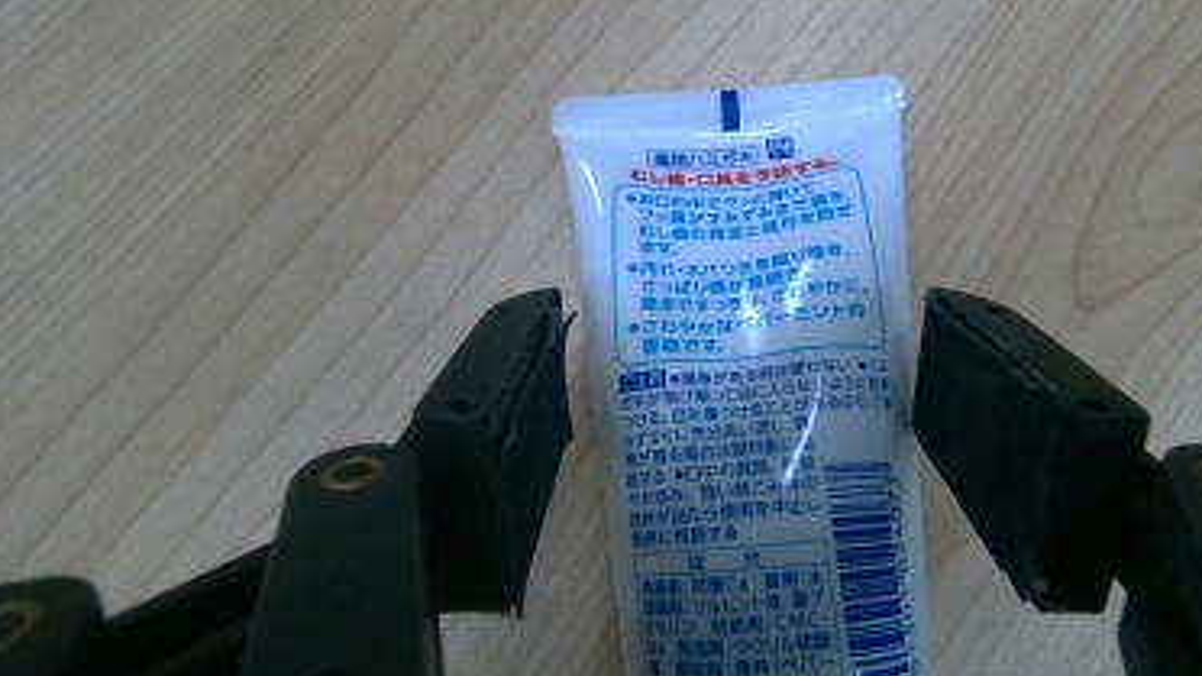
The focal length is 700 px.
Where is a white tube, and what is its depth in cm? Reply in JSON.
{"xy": [738, 198], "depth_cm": 11.9}
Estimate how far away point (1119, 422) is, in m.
0.067
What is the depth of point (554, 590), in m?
0.121
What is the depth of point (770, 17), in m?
0.132
